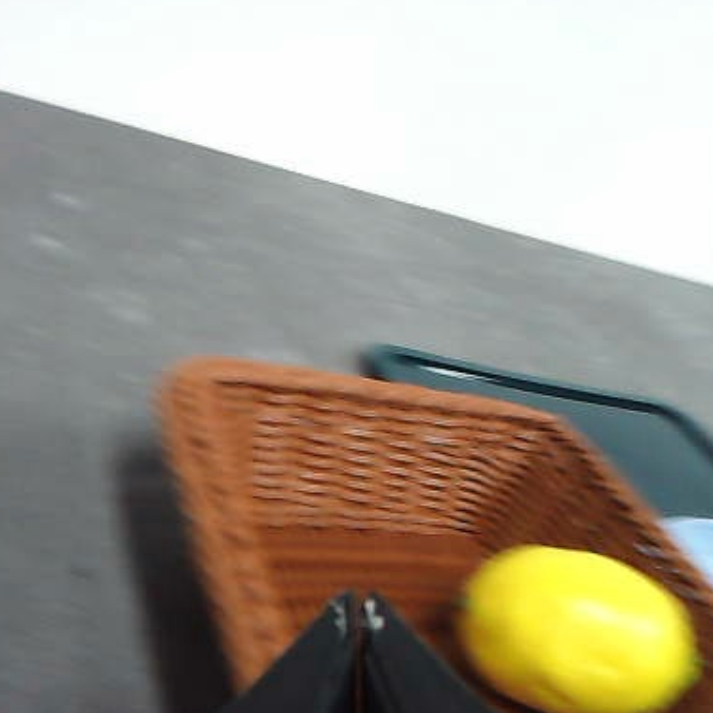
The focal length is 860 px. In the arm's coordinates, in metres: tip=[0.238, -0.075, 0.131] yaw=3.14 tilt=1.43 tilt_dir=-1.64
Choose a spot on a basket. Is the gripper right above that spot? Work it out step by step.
Basket: at (326, 483)
Where the gripper would land: below the image
Offset right in the image ≈ 0.024 m
Offset up in the image ≈ 0.191 m
Image right, in the arm's axes = (cos(yaw), sin(yaw)) = (cos(3.14), sin(3.14)) = (-1.000, 0.002)
Image up, in the arm's axes = (-sin(yaw), cos(yaw)) = (-0.002, -1.000)
Move = offset right × image right + offset up × image up = 0.024 × (-1.000, 0.002) + 0.191 × (-0.002, -1.000) = (-0.024, -0.191) m
Target = tip + move = (0.238, -0.075) + (-0.024, -0.191) = (0.214, -0.266) m
Length of the move = √((-0.024)² + (-0.191)²) = 0.193 m
Lined up (within 0.02 m)? 0.193 ≥ 0.02, so no
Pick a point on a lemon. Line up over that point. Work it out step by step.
Lemon: at (569, 632)
Where the gripper would land: below the image
Offset right in the image ≈ 0.097 m
Offset up in the image ≈ 0.105 m
Image right, in the arm's axes = (cos(yaw), sin(yaw)) = (cos(3.14), sin(3.14)) = (-1.000, 0.002)
Image up, in the arm's axes = (-sin(yaw), cos(yaw)) = (-0.002, -1.000)
Move = offset right × image right + offset up × image up = 0.097 × (-1.000, 0.002) + 0.105 × (-0.002, -1.000) = (-0.097, -0.105) m
Target = tip + move = (0.238, -0.075) + (-0.097, -0.105) = (0.141, -0.180) m
Length of the move = √((-0.097)² + (-0.105)²) = 0.143 m
Lined up already (within 0.02 m)? 0.143 ≥ 0.02, so no
